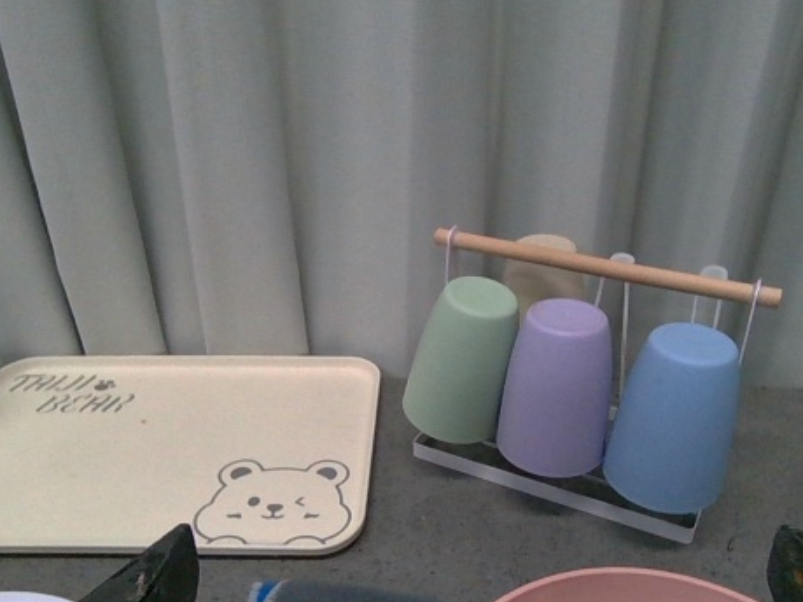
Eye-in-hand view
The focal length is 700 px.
Ignoring sideways offset, the cup rack at (583, 492) is ahead of the fingertips along the gripper's pointing direction by 338 mm.
Aligning the TCP with the cup rack at (583, 492) requires a shift to the right.
